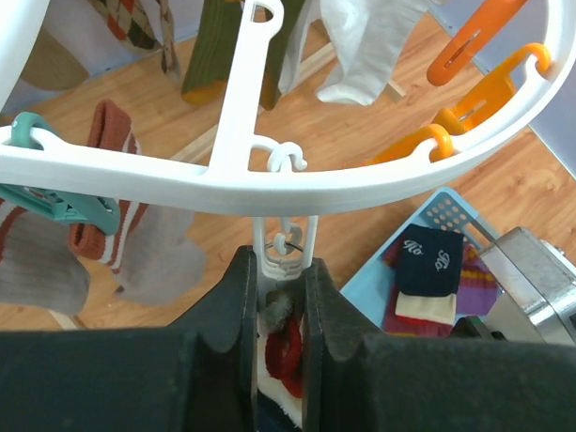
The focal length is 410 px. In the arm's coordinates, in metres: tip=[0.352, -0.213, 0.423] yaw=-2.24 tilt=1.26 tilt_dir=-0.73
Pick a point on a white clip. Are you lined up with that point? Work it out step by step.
White clip: at (285, 255)
Where the gripper would land if it went straight down: (282, 261)
Gap right in the picture ≈ -0.003 m
Gap up in the picture ≈ -0.003 m
Picture right, in the arm's axes = (cos(yaw), sin(yaw)) = (cos(-2.24), sin(-2.24)) = (-0.620, -0.784)
Picture up, in the arm's axes = (-sin(yaw), cos(yaw)) = (0.784, -0.620)
Move = gap right × picture right + gap up × picture up = -0.003 × (-0.620, -0.784) + (-0.003) × (0.784, -0.620) = (0.000, 0.004) m
Goal = tip + move = (0.352, -0.213) + (0.000, 0.004) = (0.352, -0.209) m
Length of the move = √(0.000² + 0.004²) = 0.004 m
Lined up (within 0.02 m)? 0.004 < 0.02, so yes
